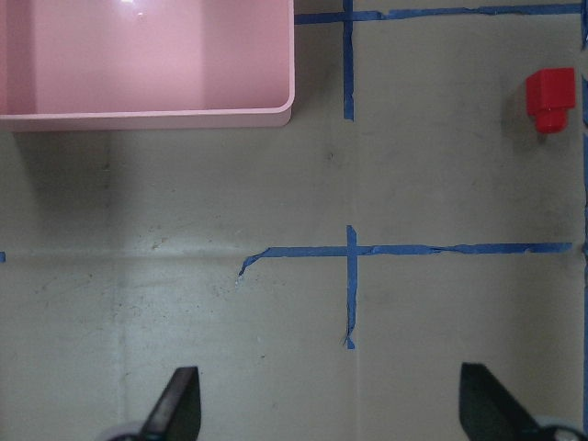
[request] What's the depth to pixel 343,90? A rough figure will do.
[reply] 17 inches
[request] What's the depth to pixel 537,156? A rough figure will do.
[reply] 17 inches
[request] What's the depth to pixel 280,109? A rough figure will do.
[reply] 13 inches
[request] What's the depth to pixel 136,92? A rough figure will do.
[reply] 17 inches
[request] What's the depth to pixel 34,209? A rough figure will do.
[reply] 18 inches
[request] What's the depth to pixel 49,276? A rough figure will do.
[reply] 18 inches
